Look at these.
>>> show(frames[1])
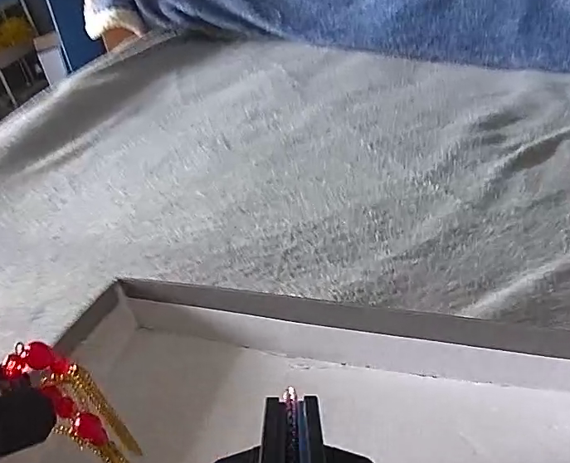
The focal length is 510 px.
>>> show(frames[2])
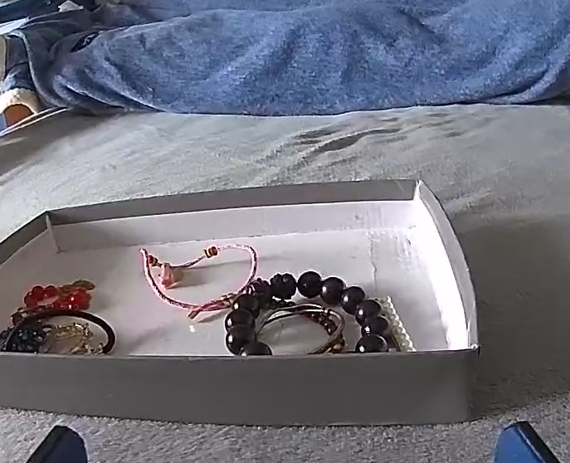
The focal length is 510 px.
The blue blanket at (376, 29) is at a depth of 83.3 cm.
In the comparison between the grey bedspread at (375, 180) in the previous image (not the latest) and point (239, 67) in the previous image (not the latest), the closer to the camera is the grey bedspread at (375, 180) in the previous image (not the latest).
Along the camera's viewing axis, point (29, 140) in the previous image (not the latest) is 55.4 cm out.
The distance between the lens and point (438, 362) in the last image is 16.9 cm.
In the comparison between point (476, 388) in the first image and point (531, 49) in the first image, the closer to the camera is point (476, 388) in the first image.
